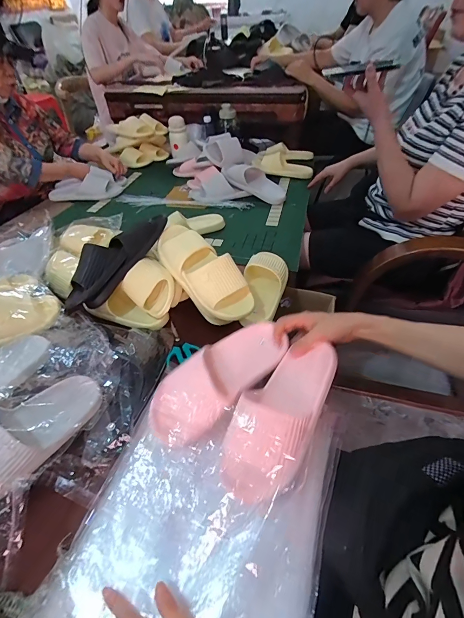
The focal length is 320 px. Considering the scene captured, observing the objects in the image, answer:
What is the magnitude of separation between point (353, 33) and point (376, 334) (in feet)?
5.948

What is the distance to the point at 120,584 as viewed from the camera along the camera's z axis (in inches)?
15.97

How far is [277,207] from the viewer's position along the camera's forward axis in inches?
46.44

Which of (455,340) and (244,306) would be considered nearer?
(455,340)

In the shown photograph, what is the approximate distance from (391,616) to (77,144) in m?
1.858

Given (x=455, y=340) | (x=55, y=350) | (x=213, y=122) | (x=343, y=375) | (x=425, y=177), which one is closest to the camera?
(x=455, y=340)

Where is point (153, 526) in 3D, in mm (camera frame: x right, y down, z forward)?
(-111, 308, 450)

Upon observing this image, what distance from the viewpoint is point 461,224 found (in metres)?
0.848

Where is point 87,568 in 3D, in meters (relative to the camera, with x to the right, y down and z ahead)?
(-0.189, 0.339, 0.416)

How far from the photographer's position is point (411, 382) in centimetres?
119.0

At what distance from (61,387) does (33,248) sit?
0.485 metres

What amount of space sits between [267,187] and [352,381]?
810 millimetres

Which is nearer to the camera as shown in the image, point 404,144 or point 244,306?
point 244,306

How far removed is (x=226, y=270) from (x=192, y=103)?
1.288 m

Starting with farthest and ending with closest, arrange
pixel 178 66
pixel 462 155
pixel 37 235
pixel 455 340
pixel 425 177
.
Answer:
pixel 178 66 → pixel 37 235 → pixel 425 177 → pixel 462 155 → pixel 455 340

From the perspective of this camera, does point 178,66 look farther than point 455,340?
Yes

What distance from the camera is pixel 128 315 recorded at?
2.471 ft

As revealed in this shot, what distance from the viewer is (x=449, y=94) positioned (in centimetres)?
78.5

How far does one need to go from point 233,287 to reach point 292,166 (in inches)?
38.07

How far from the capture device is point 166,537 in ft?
1.448

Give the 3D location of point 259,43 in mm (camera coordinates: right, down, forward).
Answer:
(183, -1744, 2085)

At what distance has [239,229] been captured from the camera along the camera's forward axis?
3.453 feet

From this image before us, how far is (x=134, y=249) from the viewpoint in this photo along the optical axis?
2.443 ft
